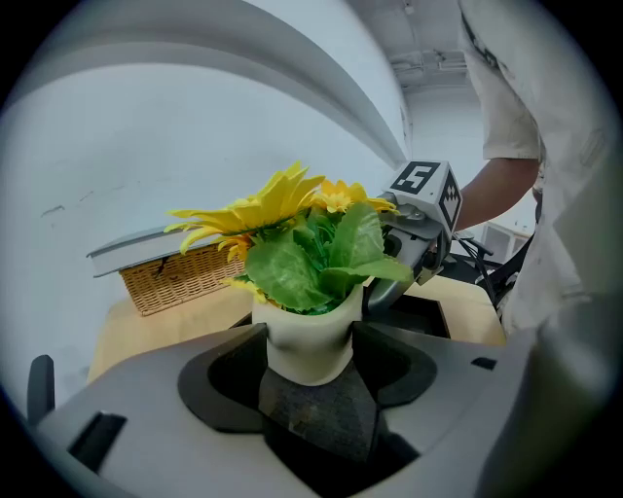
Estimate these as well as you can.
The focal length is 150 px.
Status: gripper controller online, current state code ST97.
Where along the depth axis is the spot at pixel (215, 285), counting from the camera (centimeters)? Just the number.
25

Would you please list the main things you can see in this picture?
Potted flowers, wicker basket, wooden table, gripper, person

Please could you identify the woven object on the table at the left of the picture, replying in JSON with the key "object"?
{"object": "wicker basket"}

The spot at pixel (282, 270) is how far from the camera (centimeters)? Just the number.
9

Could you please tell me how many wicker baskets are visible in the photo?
One wicker basket

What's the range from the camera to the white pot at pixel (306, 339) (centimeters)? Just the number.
8

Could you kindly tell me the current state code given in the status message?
The current state code is ST97.

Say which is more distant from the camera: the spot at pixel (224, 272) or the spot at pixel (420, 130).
spot at pixel (420, 130)

